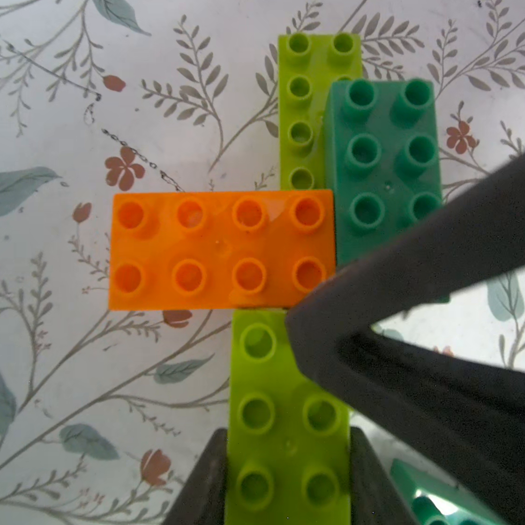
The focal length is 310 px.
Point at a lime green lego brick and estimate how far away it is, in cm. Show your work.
Position in the image: (287, 441)
Edge pixels: (228, 430), (348, 430)
Span in pixels = 348 − 228 = 120 px
True span ≈ 2.9 cm
Depth = focal length × true span / span in pixels = 310 × 2.9 / 120 = 7.5 cm
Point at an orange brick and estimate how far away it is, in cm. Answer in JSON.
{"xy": [246, 259], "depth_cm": 7.8}
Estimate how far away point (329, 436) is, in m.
0.076
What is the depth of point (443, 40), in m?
0.136
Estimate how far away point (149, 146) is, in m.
0.129
